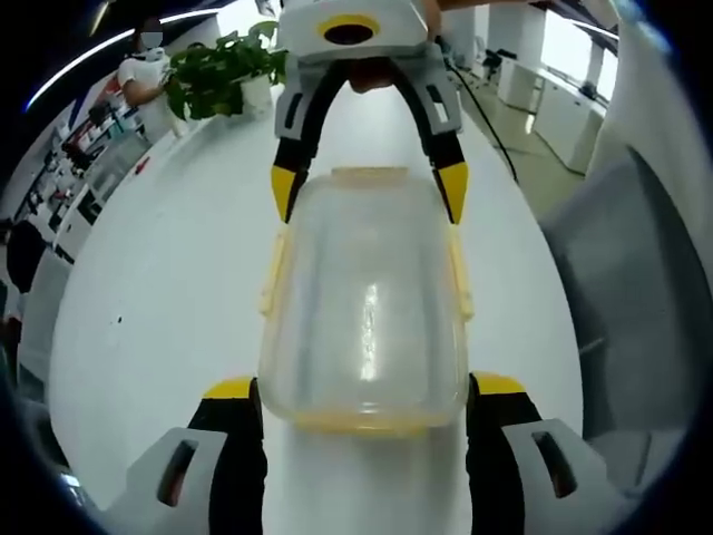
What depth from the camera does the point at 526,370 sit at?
0.523ft

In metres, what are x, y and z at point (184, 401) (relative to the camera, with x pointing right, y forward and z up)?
(-0.181, 0.159, -0.135)

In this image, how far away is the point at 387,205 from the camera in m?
0.219

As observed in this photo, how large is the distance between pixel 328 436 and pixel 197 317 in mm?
181

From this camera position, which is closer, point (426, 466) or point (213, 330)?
point (426, 466)

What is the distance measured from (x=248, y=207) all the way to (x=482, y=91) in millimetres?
4198

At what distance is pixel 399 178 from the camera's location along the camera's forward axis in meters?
0.227

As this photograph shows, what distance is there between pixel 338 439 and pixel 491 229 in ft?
0.855

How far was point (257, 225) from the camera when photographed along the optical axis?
0.876ft

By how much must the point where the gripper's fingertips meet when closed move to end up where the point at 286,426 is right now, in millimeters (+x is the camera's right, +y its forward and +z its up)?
(-59, 30, -77)

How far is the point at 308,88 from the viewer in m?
0.123

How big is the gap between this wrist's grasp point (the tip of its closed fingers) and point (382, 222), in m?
0.129

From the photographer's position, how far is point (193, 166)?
1.286 ft

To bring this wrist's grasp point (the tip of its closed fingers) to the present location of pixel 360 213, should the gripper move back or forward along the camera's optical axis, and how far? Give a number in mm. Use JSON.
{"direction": "forward", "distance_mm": 94}

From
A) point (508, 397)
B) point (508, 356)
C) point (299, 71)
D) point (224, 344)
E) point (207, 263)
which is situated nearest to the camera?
point (508, 397)

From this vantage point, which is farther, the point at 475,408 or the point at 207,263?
the point at 207,263

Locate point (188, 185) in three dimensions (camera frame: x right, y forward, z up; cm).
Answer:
(-34.0, 35.0, 16.3)

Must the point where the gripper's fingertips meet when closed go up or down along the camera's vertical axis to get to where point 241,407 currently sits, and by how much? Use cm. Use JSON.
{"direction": "down", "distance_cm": 2.2}

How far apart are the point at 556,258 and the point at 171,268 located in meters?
0.517

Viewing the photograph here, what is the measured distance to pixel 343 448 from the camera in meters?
0.143

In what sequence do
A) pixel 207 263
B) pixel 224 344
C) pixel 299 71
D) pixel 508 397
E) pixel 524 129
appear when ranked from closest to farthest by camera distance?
pixel 508 397 → pixel 299 71 → pixel 224 344 → pixel 207 263 → pixel 524 129

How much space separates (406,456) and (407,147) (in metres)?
0.388

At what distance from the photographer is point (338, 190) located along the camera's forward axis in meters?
0.230

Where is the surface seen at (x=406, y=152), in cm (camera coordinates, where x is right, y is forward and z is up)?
(6.6, 32.5, 17.8)

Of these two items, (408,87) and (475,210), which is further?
(475,210)

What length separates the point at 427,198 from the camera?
21.8 cm

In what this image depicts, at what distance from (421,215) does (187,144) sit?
71.6 centimetres
